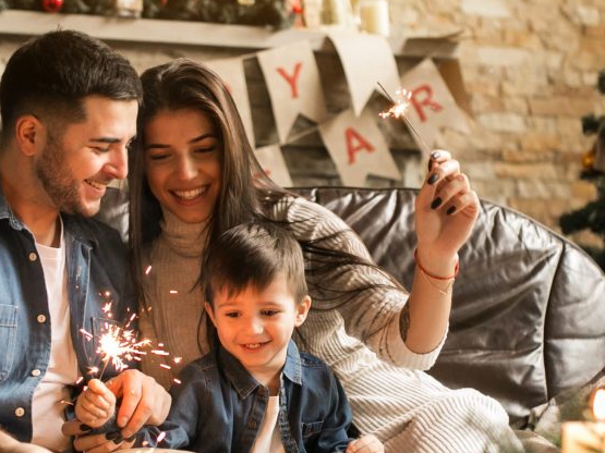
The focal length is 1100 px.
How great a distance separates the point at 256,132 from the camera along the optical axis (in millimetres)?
3924

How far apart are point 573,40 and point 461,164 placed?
0.79 metres

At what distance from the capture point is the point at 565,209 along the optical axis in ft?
16.6

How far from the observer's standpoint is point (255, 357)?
5.95 feet

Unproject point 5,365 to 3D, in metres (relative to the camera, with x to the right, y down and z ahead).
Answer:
(-0.48, 0.23, 1.75)

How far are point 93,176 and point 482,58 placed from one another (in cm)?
327

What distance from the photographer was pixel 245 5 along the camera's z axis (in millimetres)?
3866

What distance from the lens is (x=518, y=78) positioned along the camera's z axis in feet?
16.1

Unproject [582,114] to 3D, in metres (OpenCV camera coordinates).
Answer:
(1.24, -0.50, 5.08)

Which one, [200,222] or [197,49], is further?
[197,49]

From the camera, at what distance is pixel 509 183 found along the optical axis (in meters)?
4.92

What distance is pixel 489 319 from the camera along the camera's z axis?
2.49 meters

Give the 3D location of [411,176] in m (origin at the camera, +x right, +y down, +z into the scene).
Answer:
(0.41, -0.19, 4.20)

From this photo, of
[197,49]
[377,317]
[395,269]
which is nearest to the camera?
[377,317]

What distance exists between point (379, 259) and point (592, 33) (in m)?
2.98

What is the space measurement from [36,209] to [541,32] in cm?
354

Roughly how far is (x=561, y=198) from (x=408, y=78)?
1.29 metres

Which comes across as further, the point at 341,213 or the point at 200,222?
the point at 341,213

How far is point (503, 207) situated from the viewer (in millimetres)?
2687

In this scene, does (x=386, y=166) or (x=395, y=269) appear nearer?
(x=395, y=269)

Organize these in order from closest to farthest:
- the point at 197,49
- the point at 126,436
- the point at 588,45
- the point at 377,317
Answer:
the point at 126,436 < the point at 377,317 < the point at 197,49 < the point at 588,45

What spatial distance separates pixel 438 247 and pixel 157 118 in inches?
22.3

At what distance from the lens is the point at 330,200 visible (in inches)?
99.6
